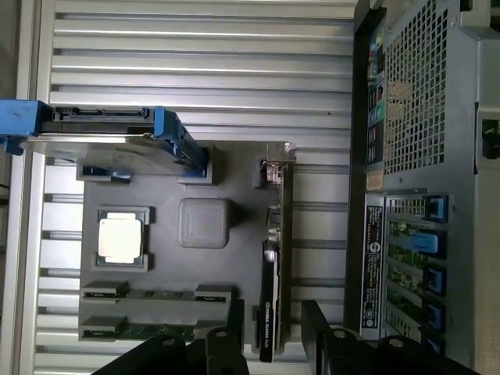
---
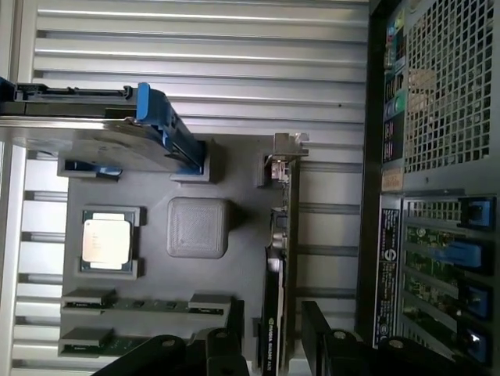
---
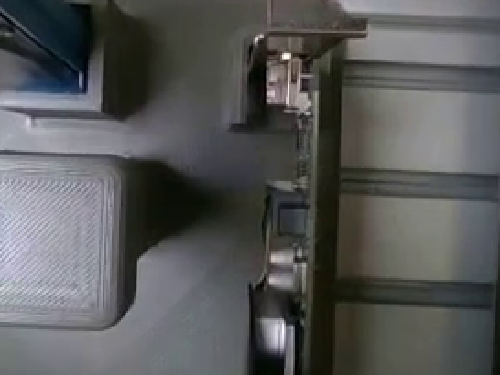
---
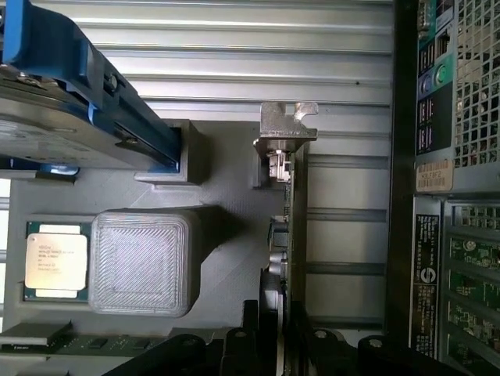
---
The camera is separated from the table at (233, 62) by 0.235 m.
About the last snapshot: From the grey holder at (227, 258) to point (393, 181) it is 0.128 m.
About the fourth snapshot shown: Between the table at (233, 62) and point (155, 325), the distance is 0.203 m.
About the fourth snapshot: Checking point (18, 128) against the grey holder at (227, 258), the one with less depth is point (18, 128).
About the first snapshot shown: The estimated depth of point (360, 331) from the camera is 0.300 m.
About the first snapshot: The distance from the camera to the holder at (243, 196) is 0.320 m.
